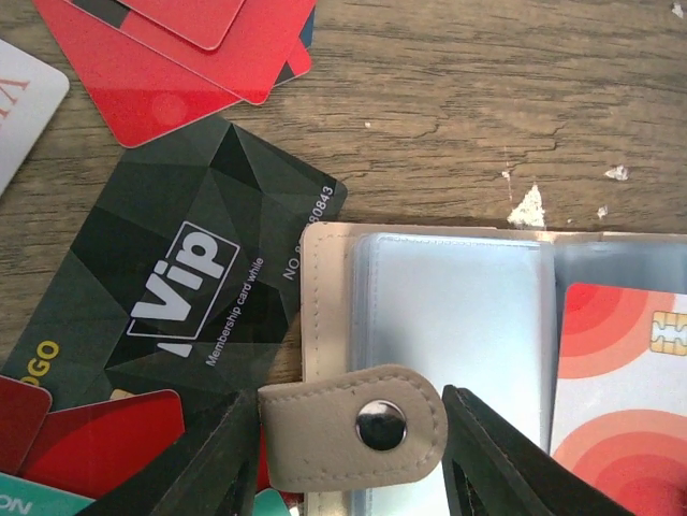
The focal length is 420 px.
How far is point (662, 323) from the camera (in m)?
0.109
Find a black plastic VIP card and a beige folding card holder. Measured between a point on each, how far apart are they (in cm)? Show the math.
Black plastic VIP card: pixel (173, 292), depth ≈ 10.1 cm
Beige folding card holder: pixel (327, 242), depth ≈ 11.1 cm
Offset in the image plane ≈ 3.9 cm
Depth offset = 11.1 − 10.1 = 1.0 cm
Distance = √(offset in the image plane² + depth offset²) = √(3.9² + 1.0²) = 4.0 cm
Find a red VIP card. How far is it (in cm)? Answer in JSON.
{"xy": [25, 403], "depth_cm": 8.9}
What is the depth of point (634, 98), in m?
0.153
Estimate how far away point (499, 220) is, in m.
0.131
